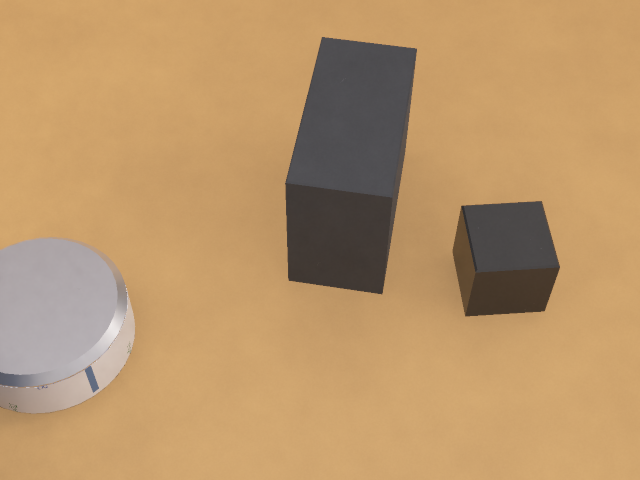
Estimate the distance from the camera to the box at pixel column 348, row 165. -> 18.1 in
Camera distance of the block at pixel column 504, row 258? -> 18.8 in
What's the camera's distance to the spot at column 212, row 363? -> 19.3 in
